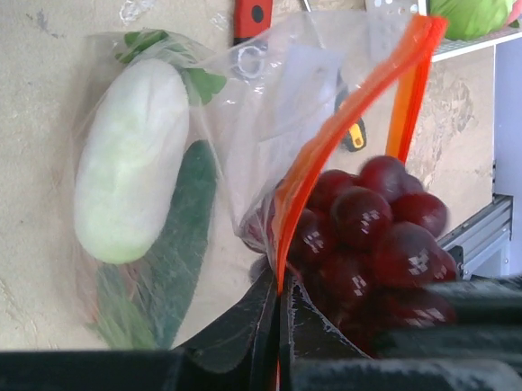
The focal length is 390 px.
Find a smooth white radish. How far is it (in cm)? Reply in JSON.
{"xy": [130, 161], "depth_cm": 22.8}
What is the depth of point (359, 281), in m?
0.13
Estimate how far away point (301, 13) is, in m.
0.39
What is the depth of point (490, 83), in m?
0.65
